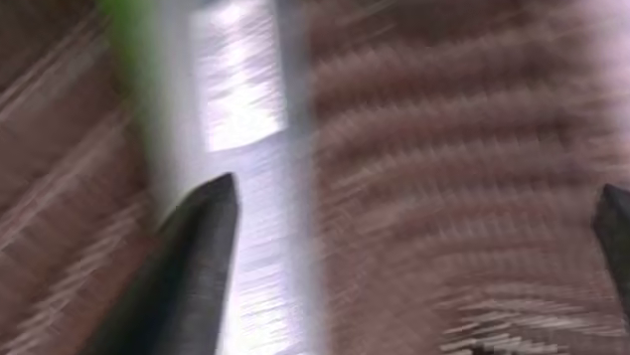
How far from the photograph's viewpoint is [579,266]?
212mm

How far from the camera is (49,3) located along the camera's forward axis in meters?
0.17

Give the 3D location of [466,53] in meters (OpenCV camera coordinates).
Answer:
(0.040, -0.032, 0.167)

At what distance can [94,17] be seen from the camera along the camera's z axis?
0.18 metres

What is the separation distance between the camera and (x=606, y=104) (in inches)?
6.73

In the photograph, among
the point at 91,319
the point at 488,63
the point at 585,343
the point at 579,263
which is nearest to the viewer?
the point at 488,63

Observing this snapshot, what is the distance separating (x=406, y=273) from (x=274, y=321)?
101 millimetres

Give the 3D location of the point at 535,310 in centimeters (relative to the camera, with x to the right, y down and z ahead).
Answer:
(8.9, 5.3, 24.8)

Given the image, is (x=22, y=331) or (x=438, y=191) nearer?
(x=22, y=331)

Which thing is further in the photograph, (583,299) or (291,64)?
(583,299)

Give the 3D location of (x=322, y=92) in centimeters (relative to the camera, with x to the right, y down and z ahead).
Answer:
(0.3, -2.7, 20.8)

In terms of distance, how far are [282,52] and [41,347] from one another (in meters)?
0.10

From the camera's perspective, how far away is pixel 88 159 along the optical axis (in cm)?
18.4

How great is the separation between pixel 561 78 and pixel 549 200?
0.159ft

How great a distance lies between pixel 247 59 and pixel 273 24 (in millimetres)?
13

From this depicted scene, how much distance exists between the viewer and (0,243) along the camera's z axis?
171 mm

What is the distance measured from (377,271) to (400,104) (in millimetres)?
88

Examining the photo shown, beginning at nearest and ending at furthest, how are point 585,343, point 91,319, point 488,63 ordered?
point 488,63 → point 91,319 → point 585,343

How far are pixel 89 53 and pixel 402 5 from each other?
0.09 metres

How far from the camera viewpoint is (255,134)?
0.579 feet

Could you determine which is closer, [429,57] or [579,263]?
[429,57]

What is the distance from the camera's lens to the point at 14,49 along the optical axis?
6.65 inches

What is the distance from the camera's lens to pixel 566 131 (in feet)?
0.56
